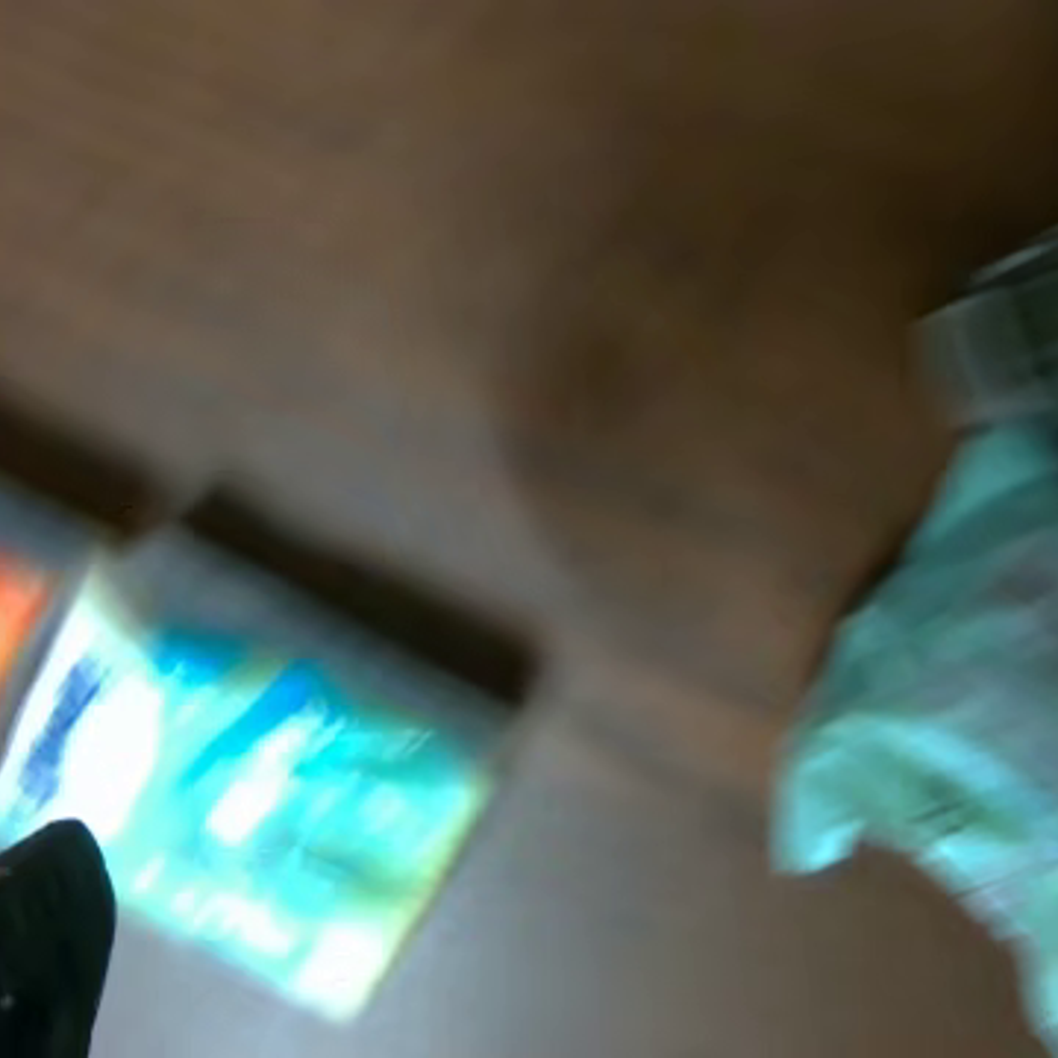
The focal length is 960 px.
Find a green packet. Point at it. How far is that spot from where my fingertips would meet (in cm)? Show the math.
Where the fingertips would meet: at (559, 875), depth ~ 9.5 cm
Green packet: at (271, 794), depth ~ 14.8 cm
Ahead = object depth - fingertip depth = 14.8 - 9.5 = 5.3 cm
Right of the fingertips ~ -4.5 cm
Down from the fingertips ~ 0.7 cm
Total distance = sqrt(ahead**2 + right**2 + down**2) = sqrt(5.3**2 + (-4.5)**2 + 0.7**2) = 7.0 cm
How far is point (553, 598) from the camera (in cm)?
17.3
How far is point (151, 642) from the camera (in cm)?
14.4
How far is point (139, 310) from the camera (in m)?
0.166
